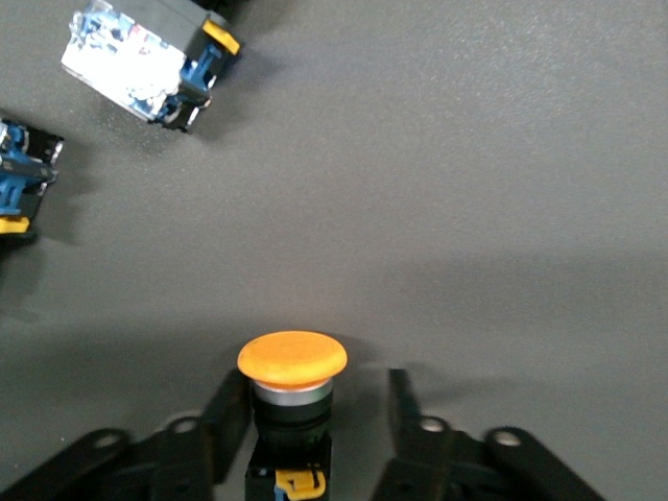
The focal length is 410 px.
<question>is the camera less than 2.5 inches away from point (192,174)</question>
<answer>No</answer>
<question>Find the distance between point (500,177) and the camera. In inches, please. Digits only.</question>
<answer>6.1</answer>
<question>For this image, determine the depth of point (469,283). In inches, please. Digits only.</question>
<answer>6.4</answer>
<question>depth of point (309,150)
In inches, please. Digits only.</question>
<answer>6.1</answer>
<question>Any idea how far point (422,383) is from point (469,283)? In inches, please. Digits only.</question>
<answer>1.8</answer>
